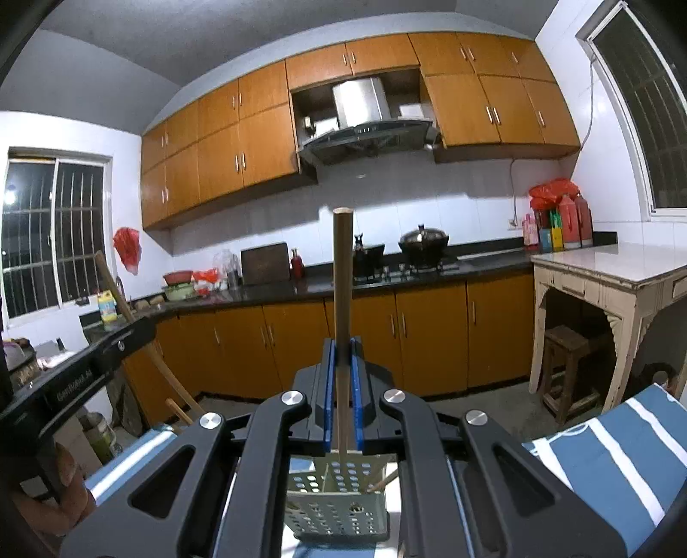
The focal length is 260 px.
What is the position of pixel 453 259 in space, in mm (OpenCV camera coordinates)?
(729, -132, 1644)

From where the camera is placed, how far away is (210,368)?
66.39 inches

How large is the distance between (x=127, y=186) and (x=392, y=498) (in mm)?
2753

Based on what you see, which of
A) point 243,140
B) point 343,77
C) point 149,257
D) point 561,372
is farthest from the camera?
point 149,257

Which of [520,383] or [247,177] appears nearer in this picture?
[520,383]

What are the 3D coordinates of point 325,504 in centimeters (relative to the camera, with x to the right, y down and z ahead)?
(-1.8, 23.0, 19.7)

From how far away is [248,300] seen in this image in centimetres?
151.5

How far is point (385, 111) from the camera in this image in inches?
56.67

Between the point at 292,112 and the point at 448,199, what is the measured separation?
1243 millimetres

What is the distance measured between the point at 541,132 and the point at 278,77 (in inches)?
73.47

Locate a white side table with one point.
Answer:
(601,266)

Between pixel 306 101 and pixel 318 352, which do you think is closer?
pixel 318 352

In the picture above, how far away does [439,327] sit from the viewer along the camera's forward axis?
1323 millimetres

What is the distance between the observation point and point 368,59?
4.373ft

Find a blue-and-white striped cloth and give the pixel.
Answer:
(601, 464)

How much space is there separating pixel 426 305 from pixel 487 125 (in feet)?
3.90

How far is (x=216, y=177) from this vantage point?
65.82 inches

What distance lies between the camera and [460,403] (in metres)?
1.31

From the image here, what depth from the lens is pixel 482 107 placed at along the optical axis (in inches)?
49.02
